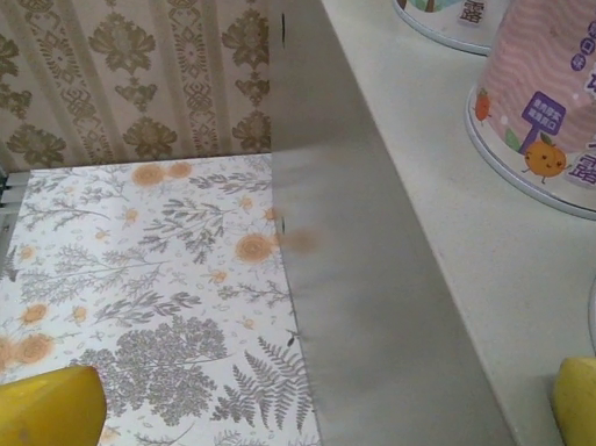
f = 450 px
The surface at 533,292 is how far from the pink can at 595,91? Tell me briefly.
Approximately 0.050 metres.

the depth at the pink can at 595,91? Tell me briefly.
Looks like 0.101 metres.

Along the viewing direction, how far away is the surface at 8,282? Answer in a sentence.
Its depth is about 0.499 metres.

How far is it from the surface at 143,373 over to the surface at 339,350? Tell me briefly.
Just about 0.264 metres.

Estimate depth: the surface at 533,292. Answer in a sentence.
Its depth is about 0.110 metres.

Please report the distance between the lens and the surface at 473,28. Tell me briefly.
Around 0.167 metres.

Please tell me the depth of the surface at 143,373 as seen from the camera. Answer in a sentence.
The surface at 143,373 sits about 0.444 metres away.

